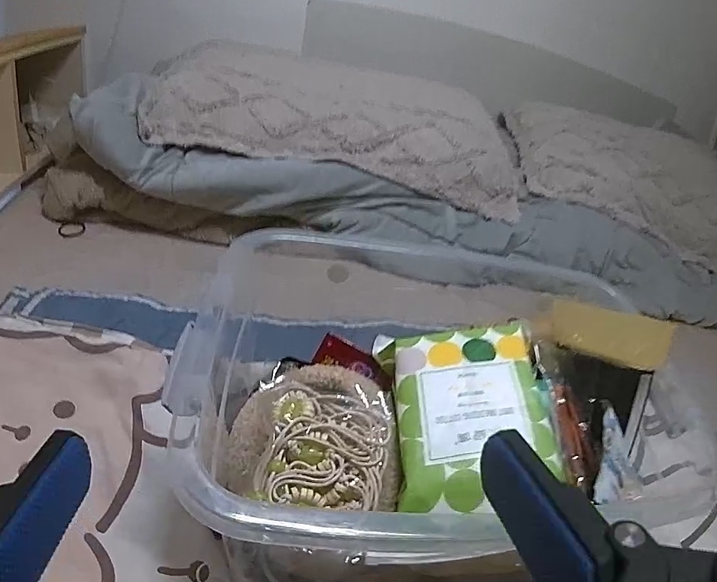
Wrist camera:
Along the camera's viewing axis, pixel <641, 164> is 86.3 centimetres out.
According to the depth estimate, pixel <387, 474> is 27.4 centimetres from the camera.
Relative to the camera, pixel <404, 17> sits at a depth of 91.8 centimetres.
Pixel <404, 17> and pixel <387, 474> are 96.9 centimetres apart.
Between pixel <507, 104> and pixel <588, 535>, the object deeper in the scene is pixel <507, 104>.
